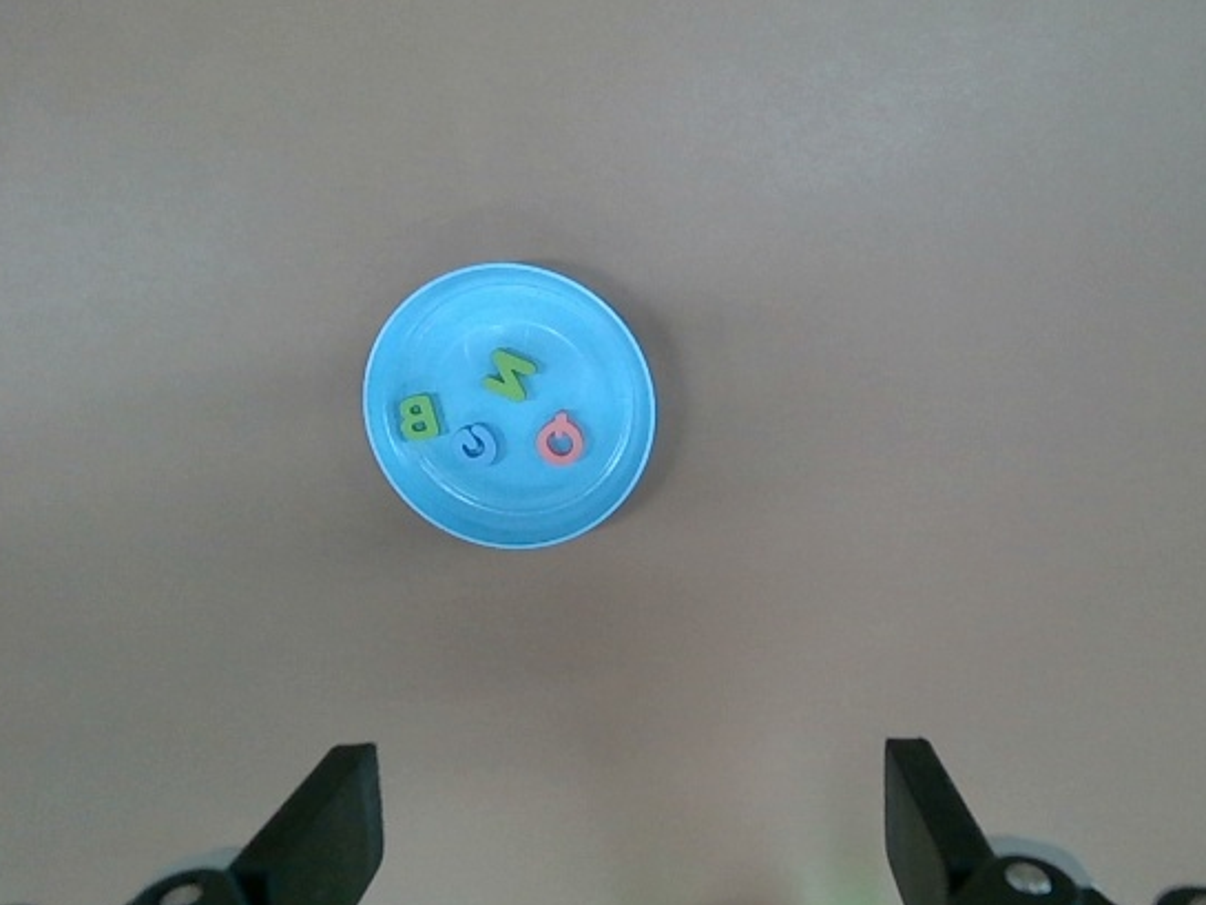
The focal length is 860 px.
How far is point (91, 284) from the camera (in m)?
0.592
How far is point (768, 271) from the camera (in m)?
0.575
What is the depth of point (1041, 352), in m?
0.583
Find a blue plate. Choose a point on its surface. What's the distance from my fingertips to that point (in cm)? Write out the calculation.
Where the fingertips would meet: at (632, 755), depth ~ 16.4 cm
Blue plate: at (510, 390), depth ~ 59.2 cm
Forward = object depth - fingertip depth = 59.2 - 16.4 = 42.8 cm
Right of the fingertips ~ -11.3 cm
Down from the fingertips ~ -9.7 cm
Straight-line distance = sqrt(forward**2 + right**2 + down**2) = sqrt(42.8**2 + (-11.3)**2 + (-9.7)**2) = 45.3 cm
